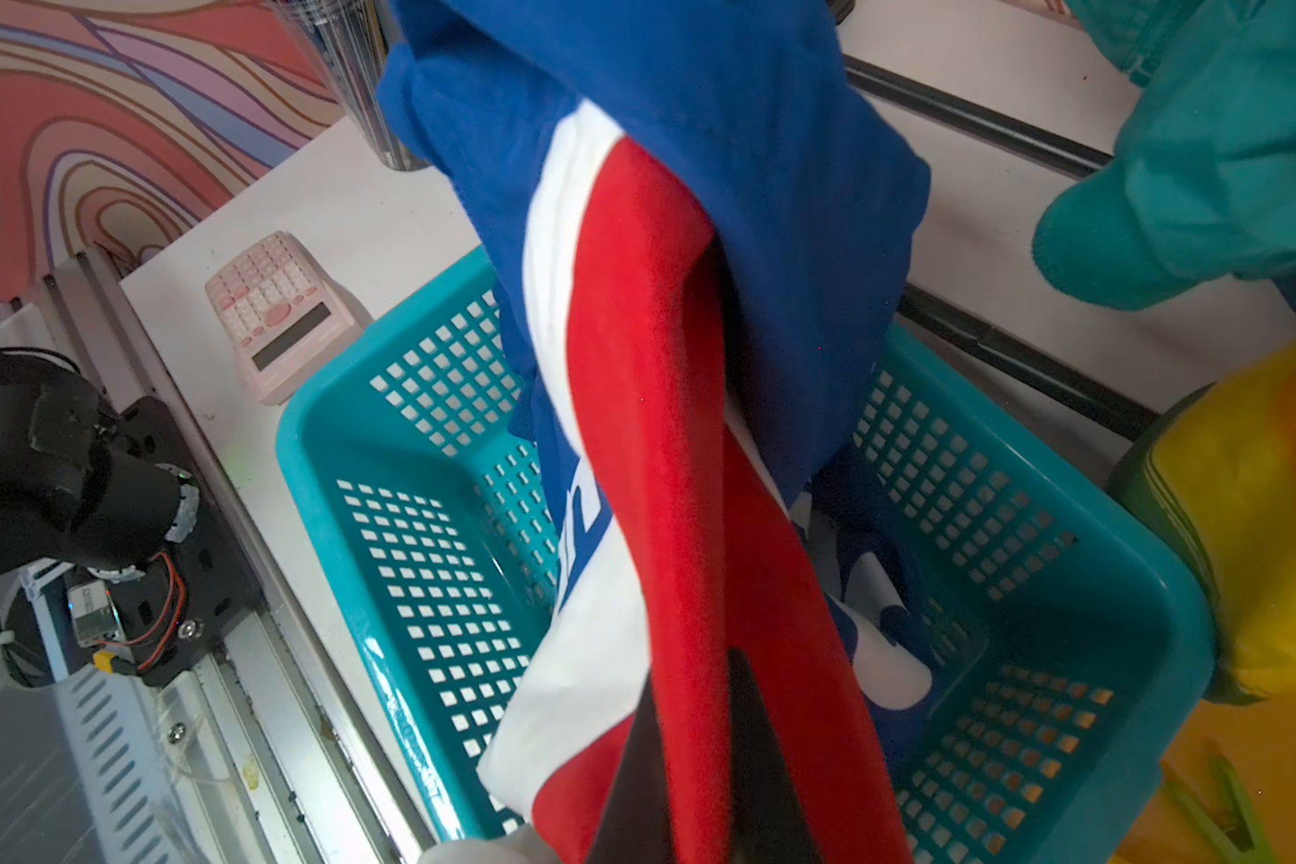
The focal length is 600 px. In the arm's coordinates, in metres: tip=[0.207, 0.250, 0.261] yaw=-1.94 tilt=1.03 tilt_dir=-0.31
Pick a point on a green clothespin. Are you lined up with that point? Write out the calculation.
Green clothespin: at (1239, 845)
Going straight down, the gripper lands at: (749, 731)
Error right in the picture ≈ 0.212 m
Error up in the picture ≈ -0.039 m
Picture right, in the arm's axes = (cos(yaw), sin(yaw)) = (cos(-1.94), sin(-1.94)) = (-0.361, -0.933)
Picture up, in the arm's axes = (-sin(yaw), cos(yaw)) = (0.933, -0.361)
Move = error right * picture right + error up * picture up = 0.212 * (-0.361, -0.933) + (-0.039) * (0.933, -0.361) = (-0.113, -0.184) m
Goal = tip + move = (0.207, 0.250) + (-0.113, -0.184) = (0.094, 0.066) m
Length of the move = sqrt((-0.113)^2 + (-0.184)^2) = 0.216 m
Lined up (within 0.02 m)? 0.216 >= 0.02, so no
